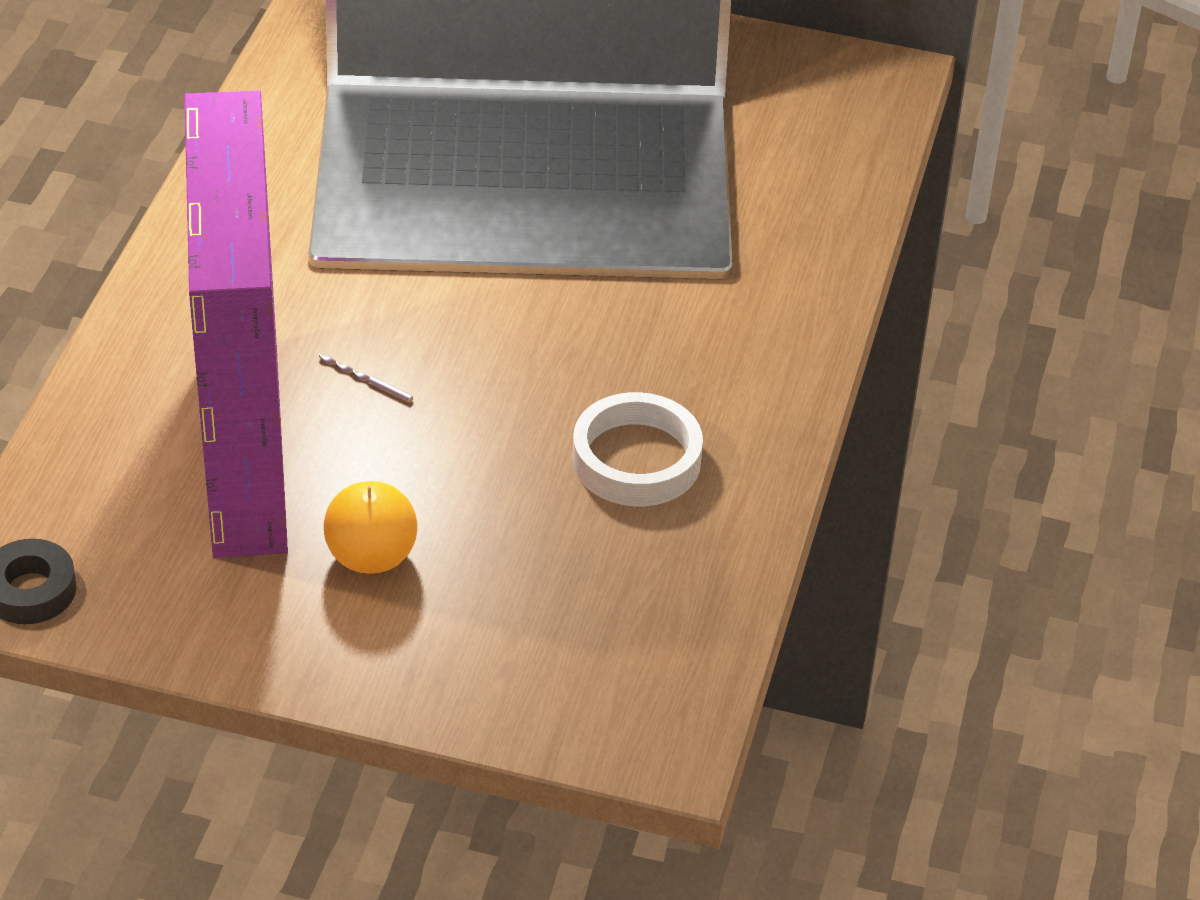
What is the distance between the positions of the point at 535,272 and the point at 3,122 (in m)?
1.757

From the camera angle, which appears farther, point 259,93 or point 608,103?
point 608,103

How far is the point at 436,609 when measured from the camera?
204.2 cm

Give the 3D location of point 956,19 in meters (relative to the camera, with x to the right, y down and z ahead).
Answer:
(0.308, -0.372, 2.489)

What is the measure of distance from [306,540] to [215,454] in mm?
122

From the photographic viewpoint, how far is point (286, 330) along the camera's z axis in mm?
2240

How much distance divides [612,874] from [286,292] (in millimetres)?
973

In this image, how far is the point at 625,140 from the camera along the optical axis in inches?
94.43

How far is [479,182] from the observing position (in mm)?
2354

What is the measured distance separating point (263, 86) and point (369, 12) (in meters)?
0.120

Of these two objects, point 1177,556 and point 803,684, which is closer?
point 803,684

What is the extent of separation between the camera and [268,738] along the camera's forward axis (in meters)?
1.986

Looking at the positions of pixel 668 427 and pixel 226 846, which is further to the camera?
pixel 226 846

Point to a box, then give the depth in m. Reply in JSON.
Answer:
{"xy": [234, 322], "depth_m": 1.910}

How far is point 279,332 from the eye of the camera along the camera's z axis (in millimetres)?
2238

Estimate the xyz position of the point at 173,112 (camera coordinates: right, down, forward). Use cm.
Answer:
(-57.5, -45.5, 388.2)

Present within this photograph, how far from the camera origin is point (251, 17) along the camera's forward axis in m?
4.037

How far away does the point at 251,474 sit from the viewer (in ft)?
6.603
